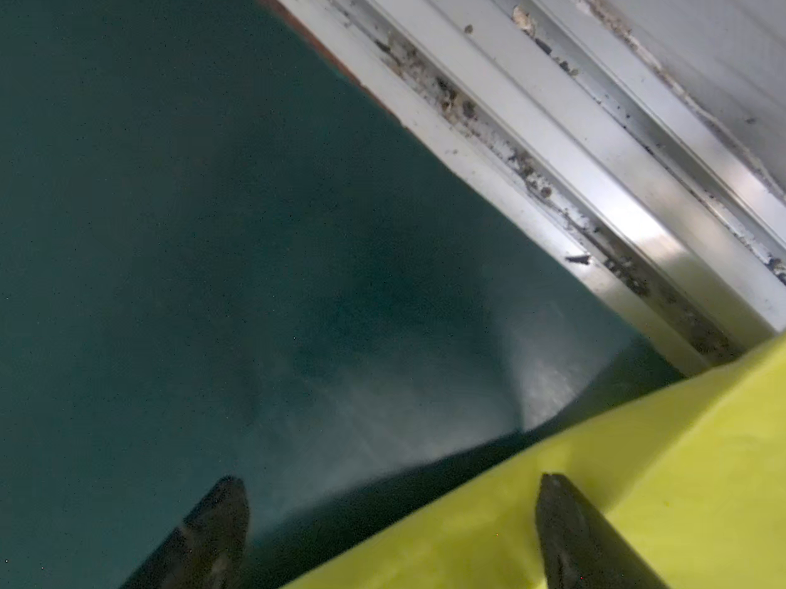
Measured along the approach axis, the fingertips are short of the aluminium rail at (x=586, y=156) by 2.0 in.
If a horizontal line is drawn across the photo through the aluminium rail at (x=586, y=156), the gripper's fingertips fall below it.
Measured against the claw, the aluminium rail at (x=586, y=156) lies right.
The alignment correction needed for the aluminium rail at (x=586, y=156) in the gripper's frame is 2.0 in right and 2.5 in up.
